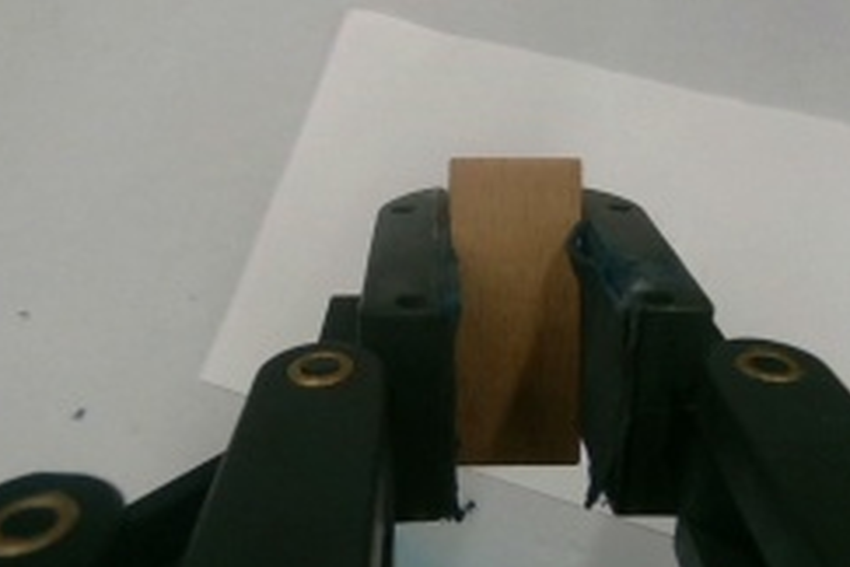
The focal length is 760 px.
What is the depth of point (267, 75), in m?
0.198
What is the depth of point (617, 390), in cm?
8.3
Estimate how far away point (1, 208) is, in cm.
19.4
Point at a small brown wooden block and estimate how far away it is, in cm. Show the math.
Location: (512, 194)
Endpoints: (514, 159), (514, 463)
Apparent span = 463 - 159 = 304 px
Real span ~ 4.0 cm
Depth = focal length * real span / apparent span = 760 * 4.0 / 304 = 10.0 cm
